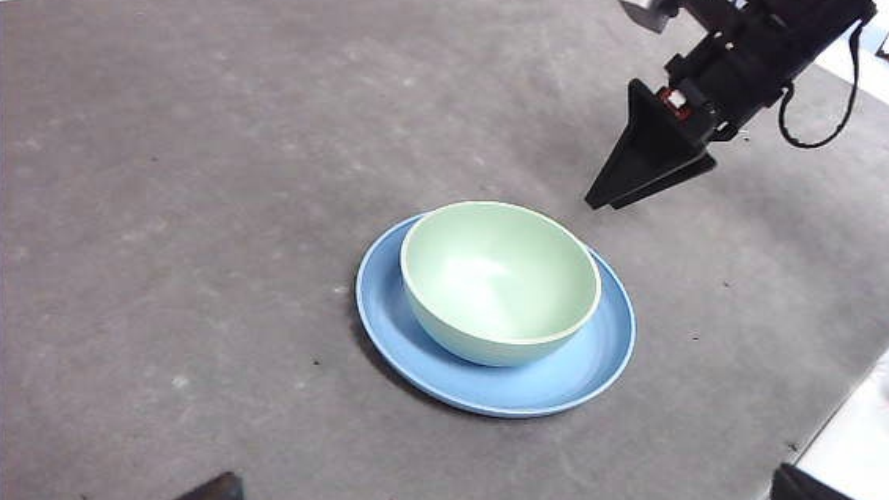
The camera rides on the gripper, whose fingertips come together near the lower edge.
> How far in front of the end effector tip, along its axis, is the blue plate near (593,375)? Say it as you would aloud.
thirty-four centimetres
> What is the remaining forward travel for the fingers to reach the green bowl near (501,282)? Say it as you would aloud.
forty-two centimetres
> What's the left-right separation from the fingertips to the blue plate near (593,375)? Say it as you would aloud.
right six centimetres
